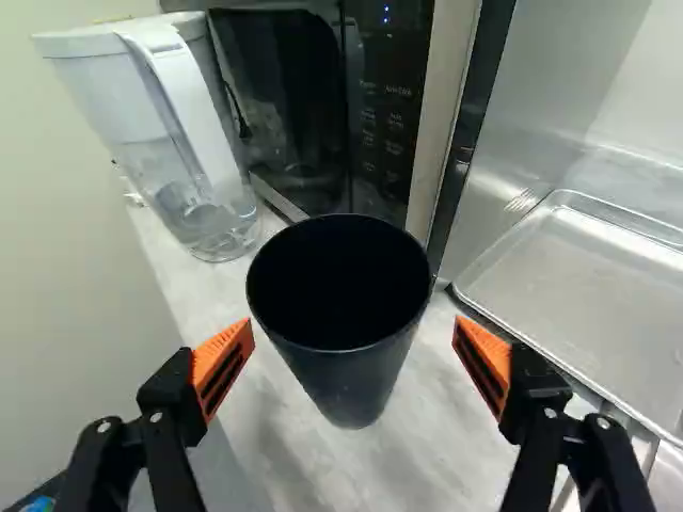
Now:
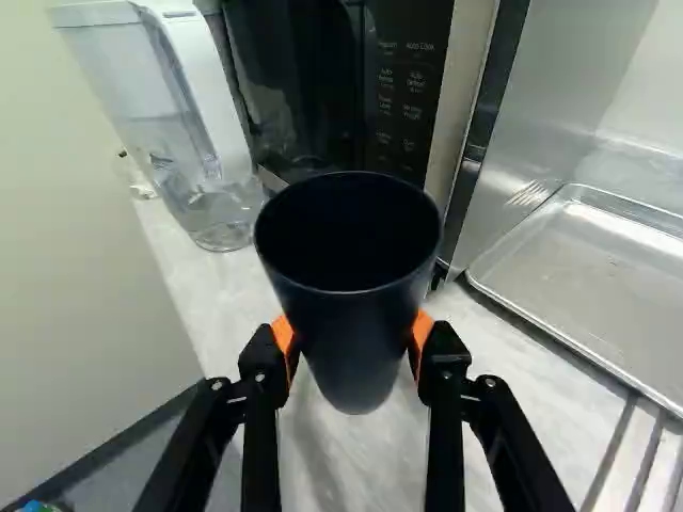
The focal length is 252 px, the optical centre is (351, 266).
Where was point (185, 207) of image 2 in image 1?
[179, 219]
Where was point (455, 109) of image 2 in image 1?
[431, 148]
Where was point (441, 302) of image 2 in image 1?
[430, 313]
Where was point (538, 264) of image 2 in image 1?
[523, 273]
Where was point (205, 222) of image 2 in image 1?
[200, 233]
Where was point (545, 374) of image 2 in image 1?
hidden
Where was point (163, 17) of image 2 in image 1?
[150, 53]
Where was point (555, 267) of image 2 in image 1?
[539, 276]
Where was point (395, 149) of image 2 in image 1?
[379, 177]
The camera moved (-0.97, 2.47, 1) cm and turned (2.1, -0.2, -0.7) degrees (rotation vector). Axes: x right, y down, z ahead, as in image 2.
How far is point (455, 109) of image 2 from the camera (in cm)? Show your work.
Match in image 1: (431, 148)
Lens distortion: small
Without the rotation = (431, 148) rotated by (-2.1, 0.2, 0.7) degrees = (432, 160)
Disparity in y = 160 − 109 = 51 px
Pixels from centre = 160 − 266 = -106 px
Depth = (focal length × move down − pixels from centre × move ahead) ÷ disparity = (252 × 2.47 − (-106) × 1) ÷ 51 = (622.44 − (-106)) ÷ 51 = 728.44 ÷ 51 = 14.3 cm
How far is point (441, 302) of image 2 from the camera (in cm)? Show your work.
Match in image 1: (430, 313)
Lens distortion: small
Without the rotation = (430, 313) rotated by (-2.1, 0.2, 0.7) degrees = (431, 324)
Disparity in y = 324 − 302 = 22 px
Pixels from centre = 324 − 266 = 58 px
Depth = (focal length × move down − pixels from centre × move ahead) ÷ disparity = (252 × 2.47 − 58 × 1) ÷ 22 = (622.44 − 58) ÷ 22 = 564.44 ÷ 22 = 25.7 cm
